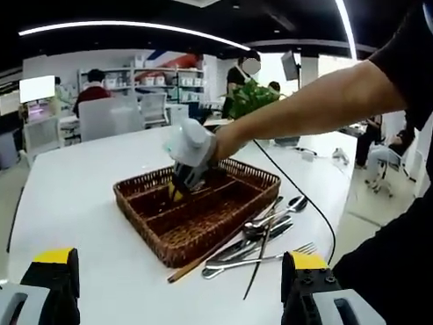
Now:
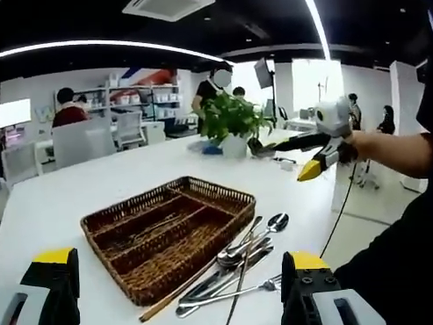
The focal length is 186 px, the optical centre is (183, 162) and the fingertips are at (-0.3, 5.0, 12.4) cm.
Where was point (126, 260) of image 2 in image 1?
[161, 222]
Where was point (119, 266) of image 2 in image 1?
[154, 227]
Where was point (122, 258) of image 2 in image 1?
[157, 220]
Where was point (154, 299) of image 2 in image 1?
[184, 262]
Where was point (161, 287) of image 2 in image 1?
[191, 249]
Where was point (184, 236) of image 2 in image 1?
[213, 207]
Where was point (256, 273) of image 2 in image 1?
[276, 245]
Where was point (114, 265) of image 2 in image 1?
[149, 226]
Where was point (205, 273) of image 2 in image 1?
[231, 240]
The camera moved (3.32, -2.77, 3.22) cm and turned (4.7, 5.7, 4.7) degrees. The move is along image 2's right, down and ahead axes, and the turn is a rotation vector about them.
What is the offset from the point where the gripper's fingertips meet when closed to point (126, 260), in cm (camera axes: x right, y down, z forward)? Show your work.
In image 1: (161, 222)
Lens distortion: too large to triangulate
Estimated depth ≈ 28.0 cm
Right of the camera ≈ -9.8 cm
Down from the camera ≈ 16.9 cm
Offset = (right, down, depth) − fingertips = (-9.8, 16.9, 28.0) − (-0.3, 5.0, 12.4) = (-9.5, 11.9, 15.6) cm
Would closing now pinch that exact spot? no
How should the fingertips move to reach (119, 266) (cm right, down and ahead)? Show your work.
In image 1: (154, 227)
Lens distortion: too large to triangulate
Estimated depth ≈ 27.0 cm
Right of the camera ≈ -10.9 cm
Down from the camera ≈ 17.8 cm
Offset = (right, down, depth) − fingertips = (-10.9, 17.8, 27.0) − (-0.3, 5.0, 12.4) = (-10.6, 12.8, 14.6) cm
Would closing now pinch that exact spot? no
